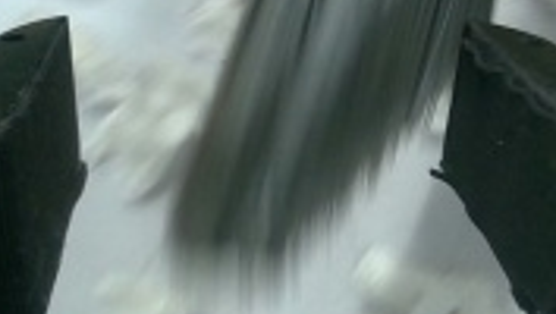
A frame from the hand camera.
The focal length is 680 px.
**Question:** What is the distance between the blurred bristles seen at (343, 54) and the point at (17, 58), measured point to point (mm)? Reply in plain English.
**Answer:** The blurred bristles seen at (343, 54) and the point at (17, 58) sit about 63 mm from each other.

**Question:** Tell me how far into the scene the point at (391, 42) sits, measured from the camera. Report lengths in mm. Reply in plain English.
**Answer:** From the look of it, the point at (391, 42) is 140 mm from the camera.

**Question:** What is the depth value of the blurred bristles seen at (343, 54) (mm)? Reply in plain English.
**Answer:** The camera sees the blurred bristles seen at (343, 54) at a depth of 133 mm.

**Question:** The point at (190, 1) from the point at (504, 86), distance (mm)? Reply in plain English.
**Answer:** A straight line from the point at (190, 1) to the point at (504, 86) would be 213 mm long.

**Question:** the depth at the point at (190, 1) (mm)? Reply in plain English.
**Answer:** The point at (190, 1) is at a depth of 290 mm.

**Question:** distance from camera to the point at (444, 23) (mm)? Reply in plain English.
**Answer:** In camera coordinates, the point at (444, 23) has a depth of 148 mm.

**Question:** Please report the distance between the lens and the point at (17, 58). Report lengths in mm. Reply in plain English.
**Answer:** From the look of it, the point at (17, 58) is 94 mm from the camera.

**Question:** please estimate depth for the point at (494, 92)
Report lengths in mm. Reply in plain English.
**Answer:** The distance from the camera to the point at (494, 92) is 99 mm.

